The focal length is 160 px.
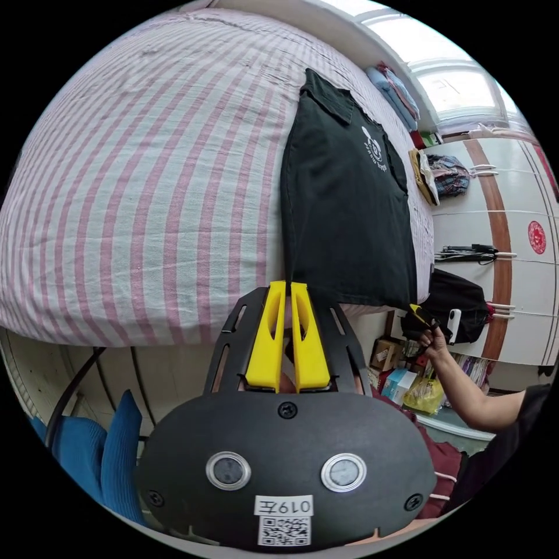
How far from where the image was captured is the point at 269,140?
0.220m

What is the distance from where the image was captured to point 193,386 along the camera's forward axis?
68.6 centimetres

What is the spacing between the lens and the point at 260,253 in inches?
8.61

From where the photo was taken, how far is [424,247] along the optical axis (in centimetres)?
72.3

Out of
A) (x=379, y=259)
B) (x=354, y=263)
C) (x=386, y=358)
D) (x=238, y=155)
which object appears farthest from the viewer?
(x=386, y=358)

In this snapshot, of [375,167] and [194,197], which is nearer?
[194,197]

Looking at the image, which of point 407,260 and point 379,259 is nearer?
point 379,259

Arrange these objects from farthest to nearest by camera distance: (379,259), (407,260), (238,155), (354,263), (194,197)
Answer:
(407,260), (379,259), (354,263), (238,155), (194,197)

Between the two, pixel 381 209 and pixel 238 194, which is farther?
pixel 381 209

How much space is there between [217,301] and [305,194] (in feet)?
0.719

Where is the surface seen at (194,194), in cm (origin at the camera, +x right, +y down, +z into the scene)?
(-10.5, -10.7, 16.4)

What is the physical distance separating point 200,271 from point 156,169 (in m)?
0.143

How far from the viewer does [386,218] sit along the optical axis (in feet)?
1.376

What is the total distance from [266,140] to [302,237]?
0.611 feet

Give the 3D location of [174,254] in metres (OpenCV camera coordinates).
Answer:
(-0.118, -0.033, 0.157)

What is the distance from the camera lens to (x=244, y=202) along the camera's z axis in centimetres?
20.2

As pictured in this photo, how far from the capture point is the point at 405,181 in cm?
53.3

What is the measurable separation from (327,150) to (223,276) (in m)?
0.338

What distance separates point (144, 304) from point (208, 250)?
9.7 cm

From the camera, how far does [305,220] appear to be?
0.830ft

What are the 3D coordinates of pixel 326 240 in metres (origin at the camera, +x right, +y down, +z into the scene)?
(0.080, -0.078, 0.281)

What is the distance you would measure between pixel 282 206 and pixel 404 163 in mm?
995

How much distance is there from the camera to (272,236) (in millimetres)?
229
